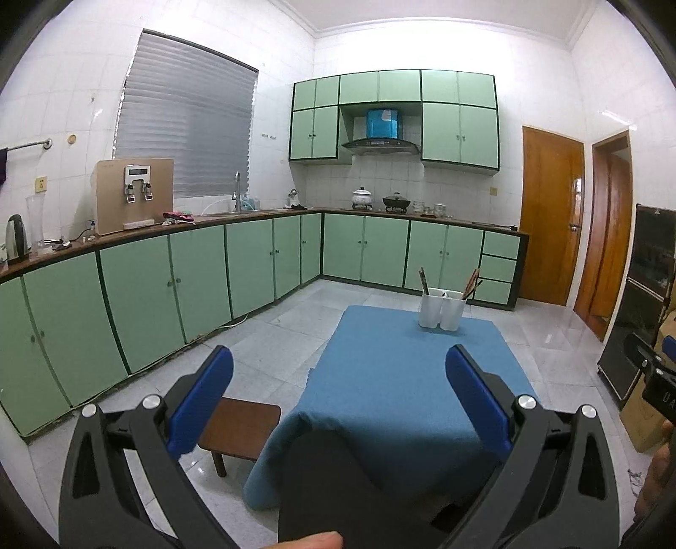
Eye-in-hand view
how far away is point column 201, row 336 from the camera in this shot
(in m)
Approximately 1.499 m.
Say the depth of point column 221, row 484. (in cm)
Approximately 62.5 cm.
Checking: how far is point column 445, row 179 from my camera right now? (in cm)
Approximately 261.6 cm.
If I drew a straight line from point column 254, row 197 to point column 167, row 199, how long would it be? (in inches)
Approximately 48.5 in.
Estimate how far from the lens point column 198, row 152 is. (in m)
Approximately 1.750 m.
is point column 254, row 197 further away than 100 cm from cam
Yes.
